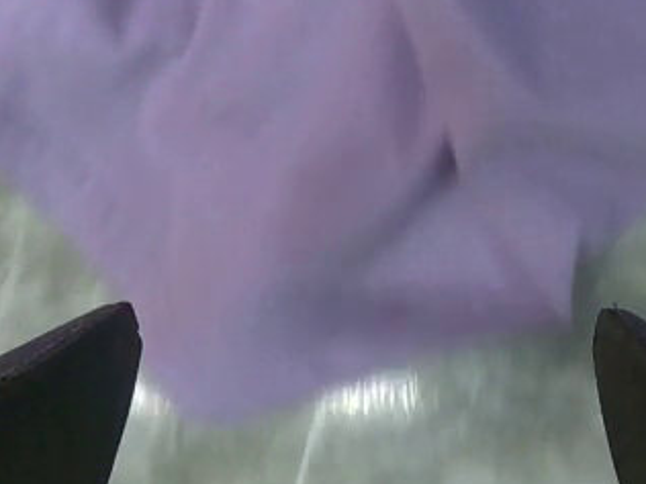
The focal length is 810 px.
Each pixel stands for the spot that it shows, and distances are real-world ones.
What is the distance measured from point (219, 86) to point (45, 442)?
0.429 ft

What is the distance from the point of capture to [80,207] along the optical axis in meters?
0.242

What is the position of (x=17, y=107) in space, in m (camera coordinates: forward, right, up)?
(0.244, -0.090, 0.040)

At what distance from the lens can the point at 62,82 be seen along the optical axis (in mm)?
239

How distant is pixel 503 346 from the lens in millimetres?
212

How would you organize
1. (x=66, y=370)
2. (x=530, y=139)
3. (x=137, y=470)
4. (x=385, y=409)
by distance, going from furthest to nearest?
(x=137, y=470)
(x=385, y=409)
(x=530, y=139)
(x=66, y=370)

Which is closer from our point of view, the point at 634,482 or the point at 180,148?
the point at 634,482

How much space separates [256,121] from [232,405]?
82mm

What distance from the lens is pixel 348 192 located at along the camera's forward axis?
8.61 inches

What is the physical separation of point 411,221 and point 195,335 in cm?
7.2

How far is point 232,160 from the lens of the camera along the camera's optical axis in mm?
227

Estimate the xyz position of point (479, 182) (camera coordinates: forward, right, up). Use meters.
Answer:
(0.208, 0.041, 0.016)

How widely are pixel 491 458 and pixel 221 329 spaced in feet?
0.275

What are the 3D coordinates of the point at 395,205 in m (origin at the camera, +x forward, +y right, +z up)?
(0.215, 0.020, 0.010)

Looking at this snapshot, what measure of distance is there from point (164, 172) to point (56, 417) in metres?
0.122

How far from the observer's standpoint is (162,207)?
0.770 ft

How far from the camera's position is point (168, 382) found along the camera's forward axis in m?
0.241

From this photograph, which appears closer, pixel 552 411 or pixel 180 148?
pixel 552 411

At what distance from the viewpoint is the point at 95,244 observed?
9.54 inches

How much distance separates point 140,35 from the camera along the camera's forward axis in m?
0.231

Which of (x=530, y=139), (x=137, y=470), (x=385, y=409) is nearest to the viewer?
(x=530, y=139)

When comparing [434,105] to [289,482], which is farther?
[289,482]

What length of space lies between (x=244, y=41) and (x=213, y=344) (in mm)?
86
